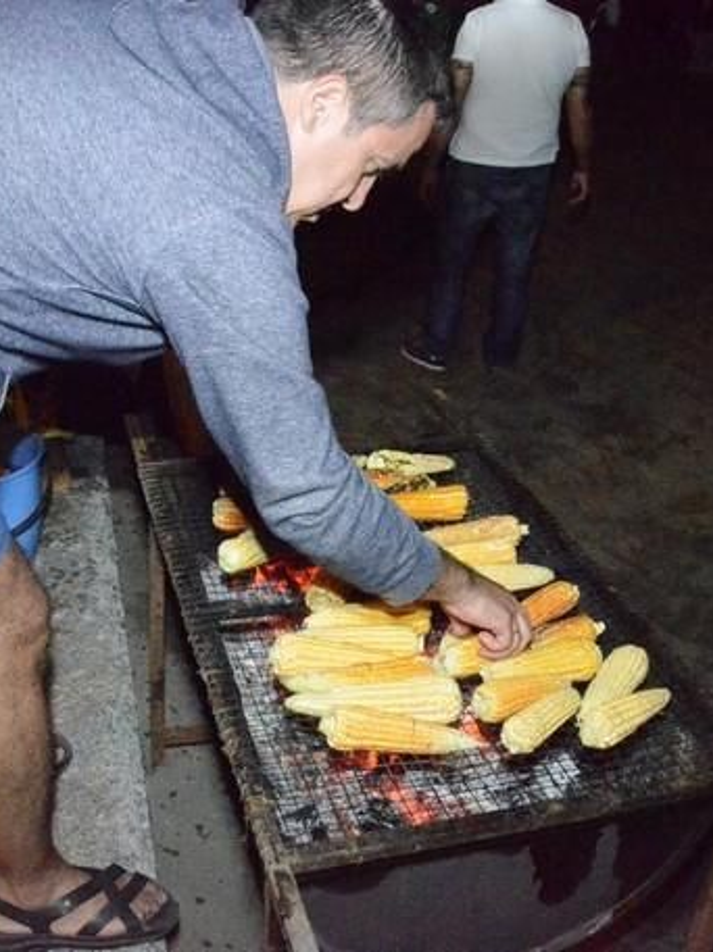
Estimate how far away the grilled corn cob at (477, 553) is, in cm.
268.9
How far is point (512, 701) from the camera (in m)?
2.262
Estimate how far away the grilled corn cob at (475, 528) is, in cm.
274.0
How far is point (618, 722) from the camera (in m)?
2.166
